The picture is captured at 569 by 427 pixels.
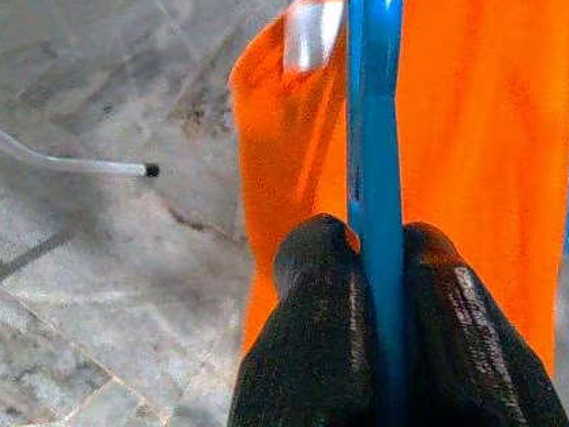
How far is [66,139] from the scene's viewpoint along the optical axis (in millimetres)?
1152

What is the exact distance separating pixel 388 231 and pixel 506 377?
0.026 metres

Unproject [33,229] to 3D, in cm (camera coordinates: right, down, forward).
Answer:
(-43.3, 2.9, 100.0)

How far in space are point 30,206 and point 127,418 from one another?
448 mm

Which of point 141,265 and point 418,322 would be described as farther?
point 141,265

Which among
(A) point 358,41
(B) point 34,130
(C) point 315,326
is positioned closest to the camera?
(C) point 315,326

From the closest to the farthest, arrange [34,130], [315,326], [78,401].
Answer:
[315,326]
[78,401]
[34,130]

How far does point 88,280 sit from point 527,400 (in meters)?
0.953

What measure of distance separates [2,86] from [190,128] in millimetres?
417

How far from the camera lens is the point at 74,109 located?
1.213 m

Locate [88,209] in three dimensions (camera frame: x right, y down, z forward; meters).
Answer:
(-0.353, -0.007, 1.037)

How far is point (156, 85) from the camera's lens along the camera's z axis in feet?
4.232

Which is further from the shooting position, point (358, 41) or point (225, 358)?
point (225, 358)

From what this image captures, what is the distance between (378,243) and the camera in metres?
0.076

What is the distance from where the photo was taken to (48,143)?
1.139 metres

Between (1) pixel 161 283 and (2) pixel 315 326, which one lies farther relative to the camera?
(1) pixel 161 283

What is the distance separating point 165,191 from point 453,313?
1040 mm

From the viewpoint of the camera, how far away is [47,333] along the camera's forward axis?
0.875 m

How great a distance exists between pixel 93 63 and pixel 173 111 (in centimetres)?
25.2

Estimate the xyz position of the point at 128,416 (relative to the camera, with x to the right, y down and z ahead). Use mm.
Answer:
(-219, 288, 799)

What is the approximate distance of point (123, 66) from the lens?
52.20 inches

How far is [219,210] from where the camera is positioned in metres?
1.053

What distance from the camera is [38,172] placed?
108.9cm
